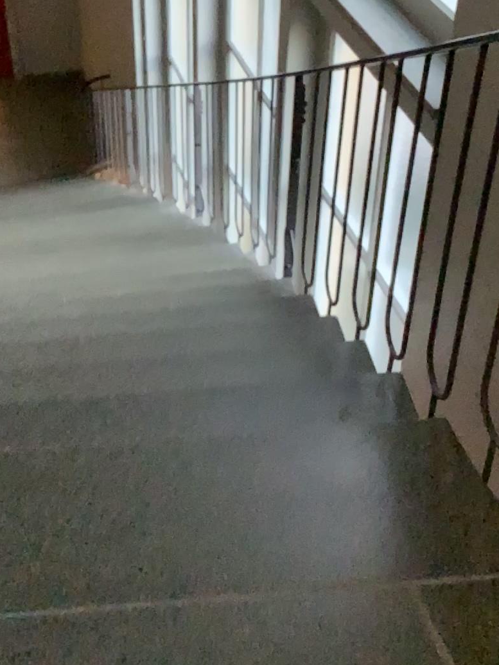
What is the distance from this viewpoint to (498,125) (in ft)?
8.30

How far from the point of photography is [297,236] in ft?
12.1

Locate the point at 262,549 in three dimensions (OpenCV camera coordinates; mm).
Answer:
(23, 376, 1842)

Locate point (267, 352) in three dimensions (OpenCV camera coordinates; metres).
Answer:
(0.05, 0.05, 2.81)

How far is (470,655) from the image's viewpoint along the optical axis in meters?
1.69

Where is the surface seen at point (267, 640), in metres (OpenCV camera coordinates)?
(0.03, 0.49, 1.70)

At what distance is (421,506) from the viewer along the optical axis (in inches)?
76.1

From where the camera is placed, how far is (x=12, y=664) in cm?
166

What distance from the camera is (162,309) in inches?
137

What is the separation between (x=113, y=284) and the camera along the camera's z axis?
3.98 meters

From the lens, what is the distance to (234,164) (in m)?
4.78

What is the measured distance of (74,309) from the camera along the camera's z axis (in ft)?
11.6
